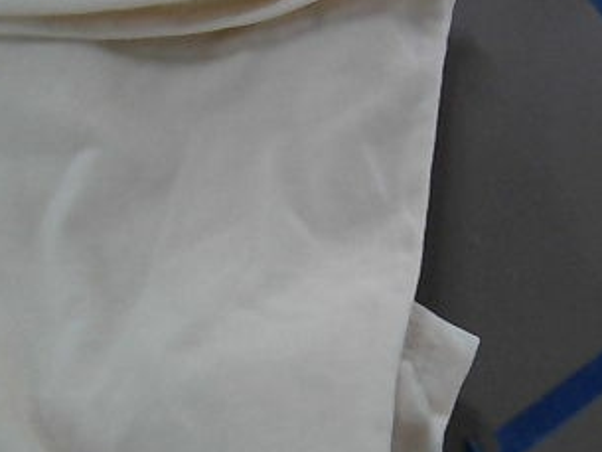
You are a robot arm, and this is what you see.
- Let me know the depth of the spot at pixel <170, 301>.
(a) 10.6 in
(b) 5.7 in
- a
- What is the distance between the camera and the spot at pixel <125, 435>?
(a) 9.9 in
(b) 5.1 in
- a
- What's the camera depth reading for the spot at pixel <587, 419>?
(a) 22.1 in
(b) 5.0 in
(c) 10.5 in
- c
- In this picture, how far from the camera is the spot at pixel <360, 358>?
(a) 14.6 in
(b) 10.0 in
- b
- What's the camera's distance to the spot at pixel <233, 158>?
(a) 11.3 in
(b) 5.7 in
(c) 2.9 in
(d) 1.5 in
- a
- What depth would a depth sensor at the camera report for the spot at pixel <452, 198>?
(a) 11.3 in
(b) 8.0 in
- a
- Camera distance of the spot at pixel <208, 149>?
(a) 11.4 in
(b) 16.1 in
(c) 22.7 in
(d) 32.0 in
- a
